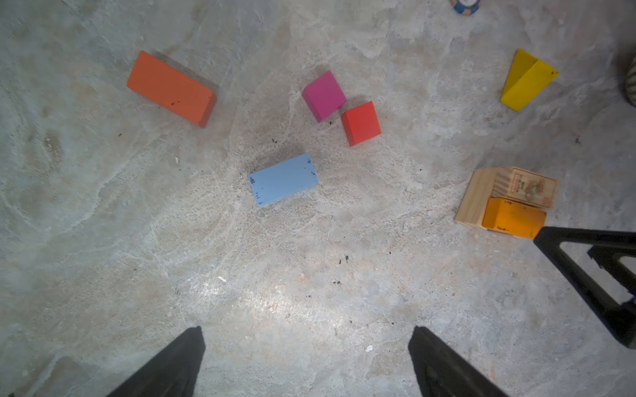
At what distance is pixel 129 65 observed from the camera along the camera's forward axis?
18.9 centimetres

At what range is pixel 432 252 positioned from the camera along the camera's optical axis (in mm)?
255

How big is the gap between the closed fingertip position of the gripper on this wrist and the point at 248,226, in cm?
14.1

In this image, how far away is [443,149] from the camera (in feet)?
0.81

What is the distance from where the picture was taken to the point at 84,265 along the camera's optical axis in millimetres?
197

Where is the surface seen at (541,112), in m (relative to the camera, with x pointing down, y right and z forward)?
(-0.110, 0.277, 0.262)

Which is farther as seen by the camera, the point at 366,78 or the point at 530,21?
the point at 530,21

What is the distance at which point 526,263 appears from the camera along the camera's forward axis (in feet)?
0.92

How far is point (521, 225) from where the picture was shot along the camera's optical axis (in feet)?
0.72

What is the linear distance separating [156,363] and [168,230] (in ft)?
0.52

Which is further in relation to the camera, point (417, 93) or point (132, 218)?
point (417, 93)

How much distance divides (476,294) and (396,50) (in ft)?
0.91

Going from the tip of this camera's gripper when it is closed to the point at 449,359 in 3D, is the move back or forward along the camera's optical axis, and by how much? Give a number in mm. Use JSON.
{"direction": "back", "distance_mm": 22}

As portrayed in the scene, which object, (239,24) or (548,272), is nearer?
(239,24)

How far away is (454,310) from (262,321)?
0.23 m

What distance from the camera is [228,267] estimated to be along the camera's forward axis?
218 mm

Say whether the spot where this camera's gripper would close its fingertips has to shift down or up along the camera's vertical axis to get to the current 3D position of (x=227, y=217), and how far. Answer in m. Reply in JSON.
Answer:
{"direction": "up", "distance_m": 0.045}

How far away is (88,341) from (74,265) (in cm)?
6.8

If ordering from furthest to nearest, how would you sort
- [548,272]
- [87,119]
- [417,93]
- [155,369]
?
1. [548,272]
2. [417,93]
3. [87,119]
4. [155,369]

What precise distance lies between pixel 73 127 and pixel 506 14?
438mm

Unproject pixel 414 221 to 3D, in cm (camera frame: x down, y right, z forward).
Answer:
(1.1, 12.0, 24.8)

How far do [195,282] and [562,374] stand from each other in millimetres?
495

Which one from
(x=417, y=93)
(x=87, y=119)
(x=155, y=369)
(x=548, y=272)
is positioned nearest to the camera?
(x=155, y=369)

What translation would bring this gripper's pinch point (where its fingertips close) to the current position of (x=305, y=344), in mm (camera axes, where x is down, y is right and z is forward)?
(83, -1, 145)

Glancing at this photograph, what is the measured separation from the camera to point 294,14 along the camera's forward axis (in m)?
0.21

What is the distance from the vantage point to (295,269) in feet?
0.75

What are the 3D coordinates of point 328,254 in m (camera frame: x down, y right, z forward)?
(0.043, 0.022, 0.234)
